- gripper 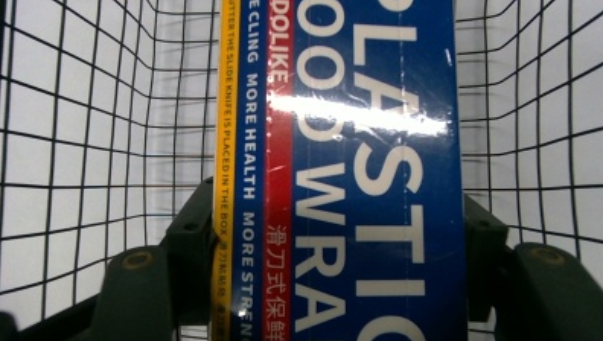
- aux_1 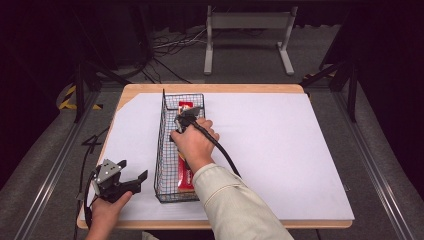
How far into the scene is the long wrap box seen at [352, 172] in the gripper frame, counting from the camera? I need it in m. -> Looking through the camera, the long wrap box seen at [352, 172] in the gripper frame is about 0.060 meters away.
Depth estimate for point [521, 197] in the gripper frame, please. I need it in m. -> The camera's distance to point [521, 197] in the gripper frame comes out to 0.125 meters.
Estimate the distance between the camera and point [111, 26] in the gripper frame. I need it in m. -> In camera coordinates, point [111, 26] in the gripper frame has a depth of 0.162 meters.
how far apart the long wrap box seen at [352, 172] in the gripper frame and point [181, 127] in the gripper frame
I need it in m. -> Straight-line distance, the long wrap box seen at [352, 172] in the gripper frame to point [181, 127] in the gripper frame: 0.115 meters.
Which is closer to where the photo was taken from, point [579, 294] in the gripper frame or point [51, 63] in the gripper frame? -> Looking at point [579, 294] in the gripper frame and point [51, 63] in the gripper frame, the camera sits closer to point [579, 294] in the gripper frame.
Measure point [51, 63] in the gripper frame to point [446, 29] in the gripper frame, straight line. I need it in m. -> Point [51, 63] in the gripper frame and point [446, 29] in the gripper frame sit about 0.189 meters from each other.
